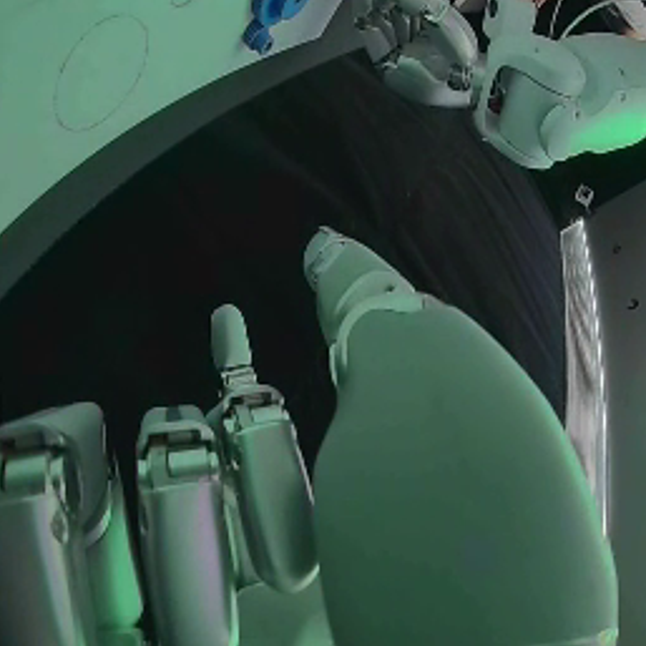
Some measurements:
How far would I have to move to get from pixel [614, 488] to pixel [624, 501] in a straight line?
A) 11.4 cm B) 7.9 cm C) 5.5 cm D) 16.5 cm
B) 7.9 cm
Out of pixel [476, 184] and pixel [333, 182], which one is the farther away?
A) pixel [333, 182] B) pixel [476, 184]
B) pixel [476, 184]
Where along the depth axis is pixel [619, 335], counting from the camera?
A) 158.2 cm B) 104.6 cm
A) 158.2 cm
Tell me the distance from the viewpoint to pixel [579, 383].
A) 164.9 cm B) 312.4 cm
A) 164.9 cm
